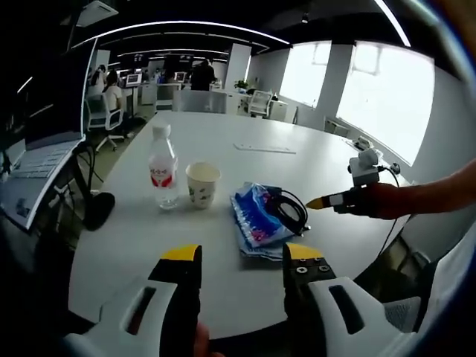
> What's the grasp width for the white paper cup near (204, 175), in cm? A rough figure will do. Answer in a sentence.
From the image, the width of the white paper cup near (204, 175) is estimated at 5 cm.
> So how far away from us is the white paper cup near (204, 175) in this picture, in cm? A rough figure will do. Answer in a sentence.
The camera sees the white paper cup near (204, 175) at a depth of 33 cm.
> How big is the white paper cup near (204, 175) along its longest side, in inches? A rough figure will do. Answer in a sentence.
The object referred to as the white paper cup near (204, 175) is roughly 4 in long.
